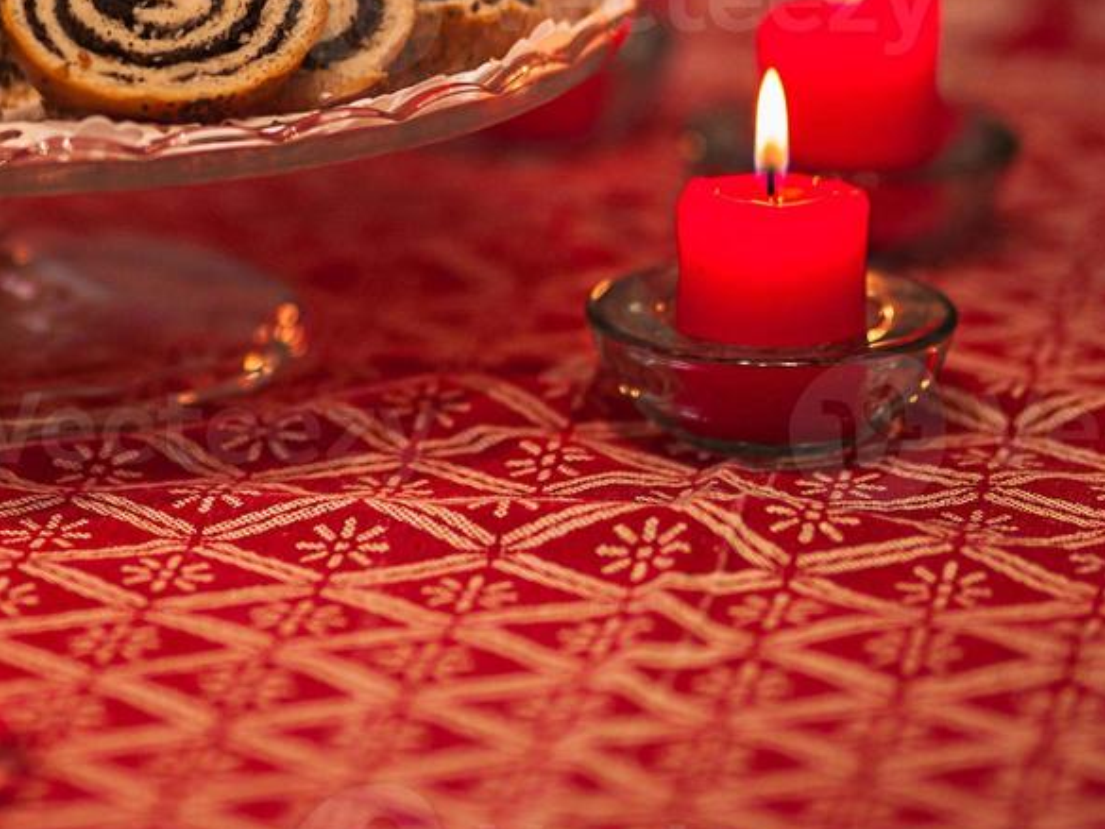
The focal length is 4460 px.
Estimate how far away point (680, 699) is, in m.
0.83
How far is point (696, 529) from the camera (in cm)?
89.2
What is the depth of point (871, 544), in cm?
88.4
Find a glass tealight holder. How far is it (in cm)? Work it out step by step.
Pixel: (773, 376)
Edge pixels: (603, 367), (937, 380)
Size in the image = sqrt((937 - 603)**2 + (380 - 367)**2) = 334 px
True size ~ 6.9 cm
Depth = focal length * true size / size in the image = 4460 * 6.9 / 334 = 92.1 cm
